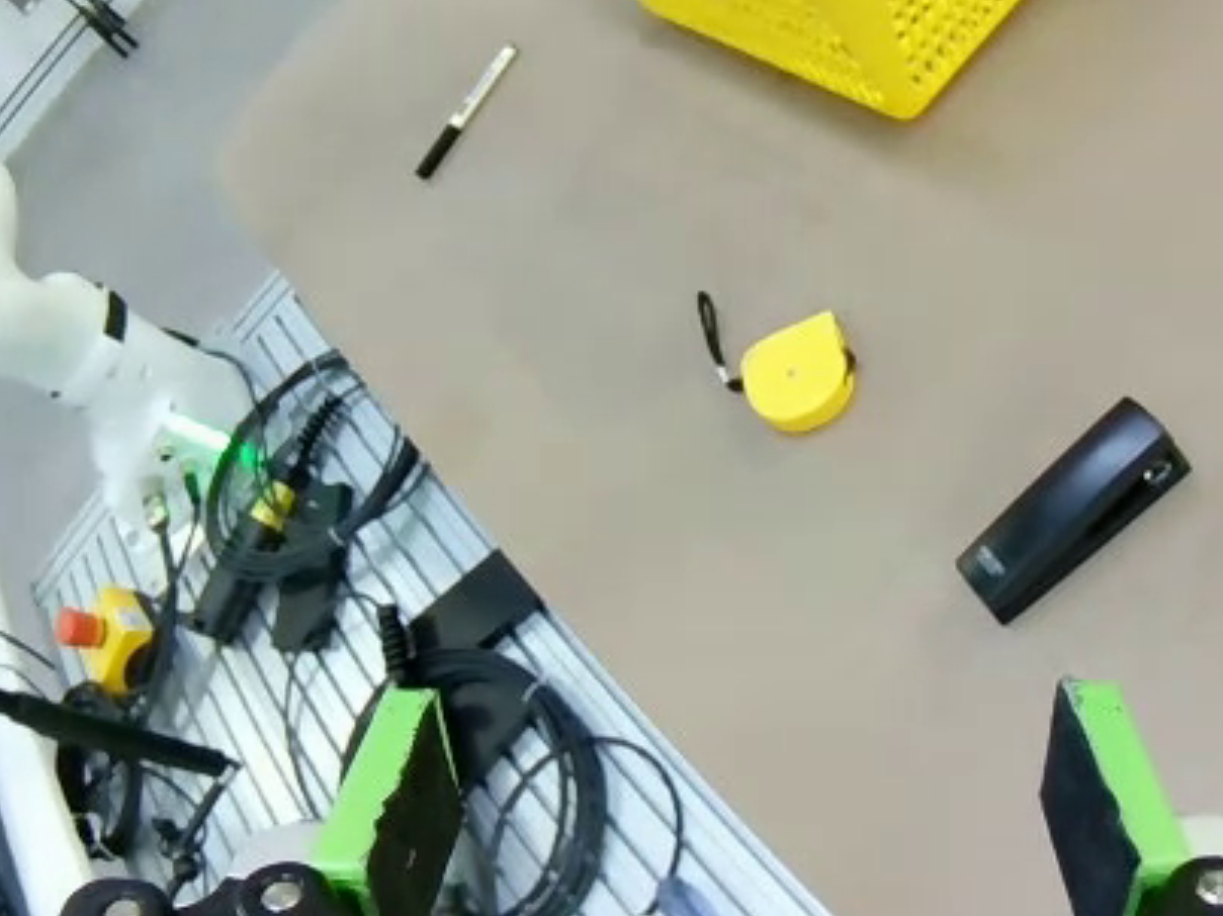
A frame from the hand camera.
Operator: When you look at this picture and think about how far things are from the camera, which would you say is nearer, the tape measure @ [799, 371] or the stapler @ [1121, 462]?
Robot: the stapler
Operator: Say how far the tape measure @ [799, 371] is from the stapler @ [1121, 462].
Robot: around 7.5 inches
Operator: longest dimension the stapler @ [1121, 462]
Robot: around 4.3 inches
